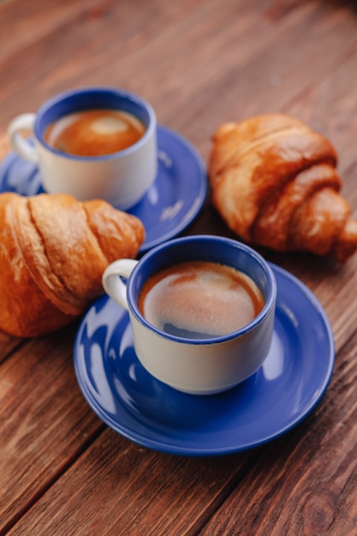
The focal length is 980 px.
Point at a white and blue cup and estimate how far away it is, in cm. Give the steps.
Position in the image: (202, 352)
Edges: (144, 256), (248, 376)
Apparent size = √((248 - 144)² + (376 - 256)²) = 159 px
True size ≈ 7.2 cm
Distance = focal length × true size / apparent size = 980 × 7.2 / 159 = 44.4 cm
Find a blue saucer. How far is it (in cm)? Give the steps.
Position in the image: (207, 413)
Edges: (84, 393), (330, 370)
Apparent size = √((330 - 84)² + (393 - 370)²) = 247 px
True size ≈ 11.7 cm
Distance = focal length × true size / apparent size = 980 × 11.7 / 247 = 46.4 cm
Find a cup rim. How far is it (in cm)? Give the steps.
Position in the image: (204, 240)
Edges: (127, 291), (276, 288)
Apparent size = √((276 - 127)² + (291 - 288)²) = 149 px
True size ≈ 6.7 cm
Distance = focal length × true size / apparent size = 980 × 6.7 / 149 = 44.1 cm
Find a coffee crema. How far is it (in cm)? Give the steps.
Position in the image: (199, 300)
Edges: (138, 300), (263, 300)
Apparent size = 263 - 138 = 125 px
True size ≈ 5.9 cm
Distance = focal length × true size / apparent size = 980 × 5.9 / 125 = 46.3 cm
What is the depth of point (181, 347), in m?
0.426
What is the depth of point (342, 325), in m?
0.502
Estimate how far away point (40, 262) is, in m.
0.480
